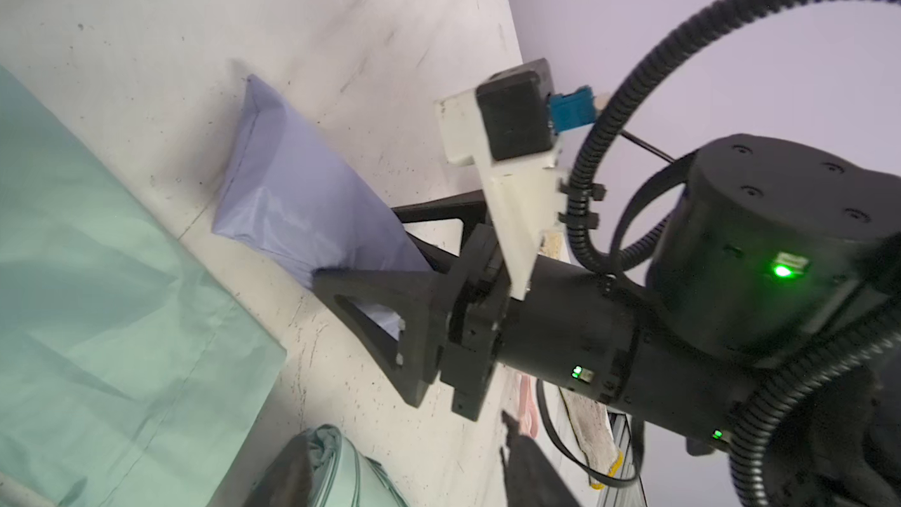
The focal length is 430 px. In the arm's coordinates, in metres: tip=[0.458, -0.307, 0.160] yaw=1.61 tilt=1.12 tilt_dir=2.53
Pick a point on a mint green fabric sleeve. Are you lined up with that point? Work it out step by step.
Mint green fabric sleeve: at (19, 314)
Spot straight below the gripper: (158, 422)
Gap right in the picture ≈ -0.053 m
Gap up in the picture ≈ 0.036 m
Picture right, in the arm's axes = (cos(yaw), sin(yaw)) = (cos(1.61), sin(1.61)) = (-0.039, 0.999)
Picture up, in the arm's axes = (-sin(yaw), cos(yaw)) = (-0.999, -0.039)
Move = gap right × picture right + gap up × picture up = -0.053 × (-0.039, 0.999) + 0.036 × (-0.999, -0.039) = (-0.034, -0.054) m
Goal = tip + move = (0.458, -0.307) + (-0.034, -0.054) = (0.424, -0.361) m
Distance to move = √((-0.034)² + (-0.054)²) = 0.064 m
Lined up (within 0.02 m)? 0.064 ≥ 0.02, so no
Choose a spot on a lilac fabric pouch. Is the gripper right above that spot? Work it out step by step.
Lilac fabric pouch: at (298, 208)
Spot straight below the gripper: (158, 422)
Gap right in the picture ≈ 0.026 m
Gap up in the picture ≈ 0.084 m
Picture right, in the arm's axes = (cos(yaw), sin(yaw)) = (cos(1.61), sin(1.61)) = (-0.039, 0.999)
Picture up, in the arm's axes = (-sin(yaw), cos(yaw)) = (-0.999, -0.039)
Move = gap right × picture right + gap up × picture up = 0.026 × (-0.039, 0.999) + 0.084 × (-0.999, -0.039) = (-0.085, 0.023) m
Goal = tip + move = (0.458, -0.307) + (-0.085, 0.023) = (0.373, -0.284) m
Distance to move = √((-0.085)² + 0.023²) = 0.088 m
Lined up (within 0.02 m)? 0.088 ≥ 0.02, so no
